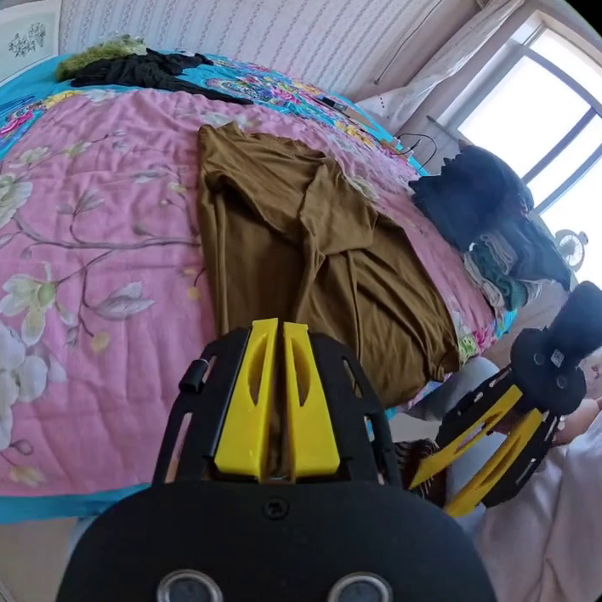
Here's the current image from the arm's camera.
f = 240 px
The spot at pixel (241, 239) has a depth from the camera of 314 mm.
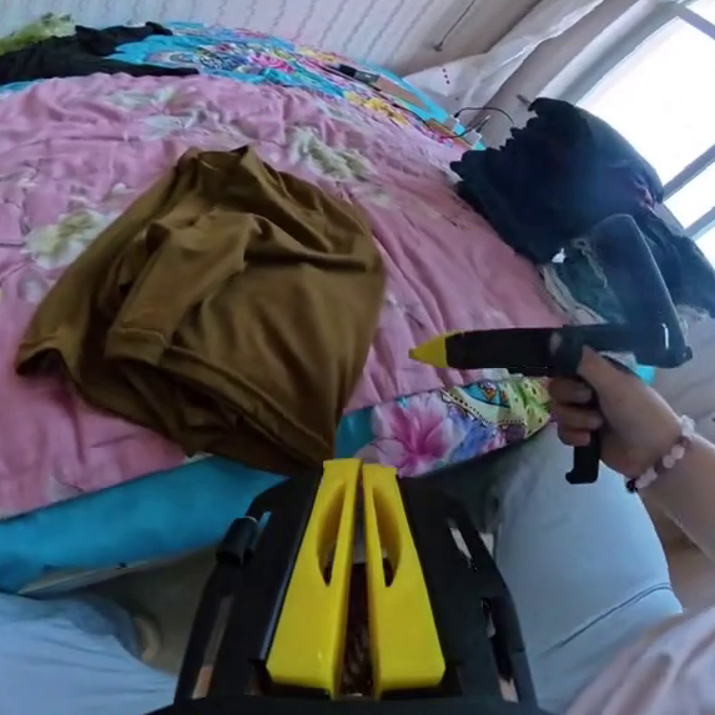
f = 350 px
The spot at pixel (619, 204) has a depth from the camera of 655 mm.
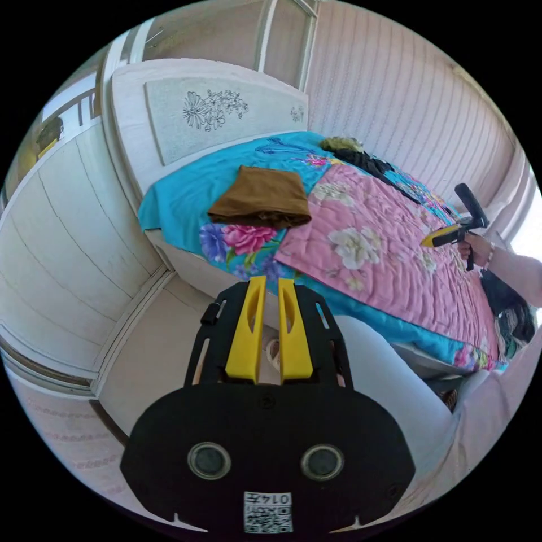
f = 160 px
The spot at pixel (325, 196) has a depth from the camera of 580 mm.
